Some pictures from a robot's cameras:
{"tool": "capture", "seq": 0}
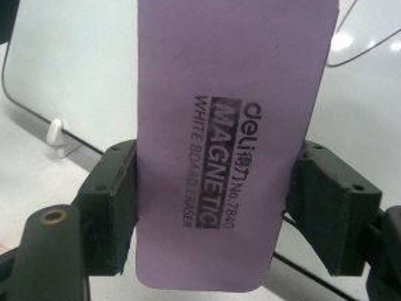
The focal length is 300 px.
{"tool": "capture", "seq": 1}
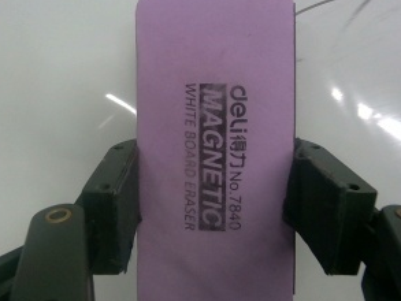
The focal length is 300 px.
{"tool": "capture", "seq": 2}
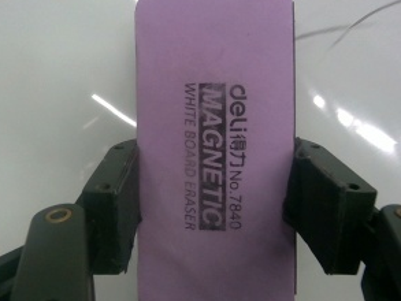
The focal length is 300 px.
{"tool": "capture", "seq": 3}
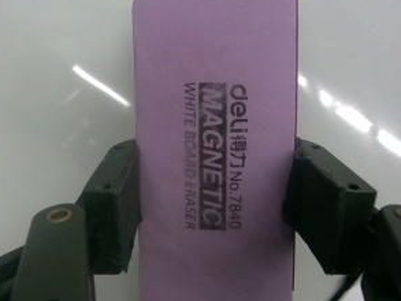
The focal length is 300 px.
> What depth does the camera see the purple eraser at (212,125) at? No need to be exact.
It's 3 in away.
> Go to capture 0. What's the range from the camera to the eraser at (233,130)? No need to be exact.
3 in.
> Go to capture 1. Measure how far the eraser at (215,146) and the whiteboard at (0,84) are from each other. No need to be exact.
Approximately 5 in.
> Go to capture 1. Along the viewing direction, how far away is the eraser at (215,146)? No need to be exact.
About 4 in from the camera.
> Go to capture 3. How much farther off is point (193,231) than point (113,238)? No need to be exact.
Something like 1 in.
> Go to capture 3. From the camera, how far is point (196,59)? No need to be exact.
It's about 3 in away.
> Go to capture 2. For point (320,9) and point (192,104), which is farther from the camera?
Point (320,9).
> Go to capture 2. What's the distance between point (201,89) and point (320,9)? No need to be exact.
The distance is about 5 in.
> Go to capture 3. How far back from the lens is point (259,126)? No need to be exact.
Approximately 3 in.
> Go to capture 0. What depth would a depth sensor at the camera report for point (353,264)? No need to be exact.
Roughly 3 in.
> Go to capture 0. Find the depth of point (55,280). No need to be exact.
Estimated at 2 in.
